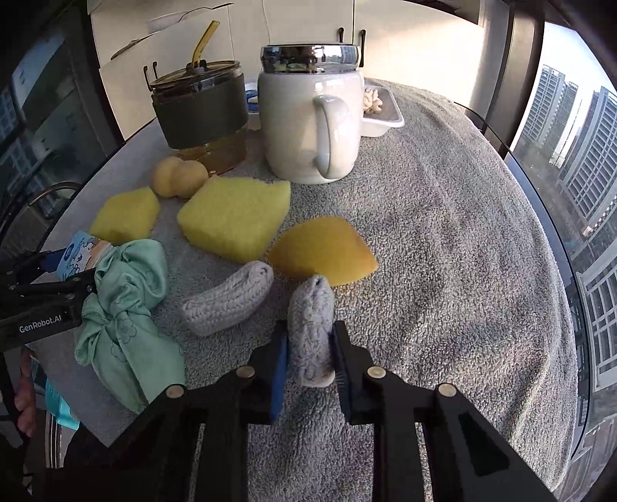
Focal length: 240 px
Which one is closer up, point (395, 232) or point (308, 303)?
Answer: Point (308, 303), I think.
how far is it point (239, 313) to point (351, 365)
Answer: ~6.4 centimetres
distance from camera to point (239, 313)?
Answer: Maybe 11.8 centimetres.
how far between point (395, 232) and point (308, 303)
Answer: That's roughly 9.4 centimetres.
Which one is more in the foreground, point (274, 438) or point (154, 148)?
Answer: Point (274, 438) is in front.
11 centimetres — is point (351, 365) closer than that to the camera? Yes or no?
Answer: yes
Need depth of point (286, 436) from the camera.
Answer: The camera is 9.7 centimetres from point (286, 436).
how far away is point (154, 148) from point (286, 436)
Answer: That's roughly 38.8 centimetres.
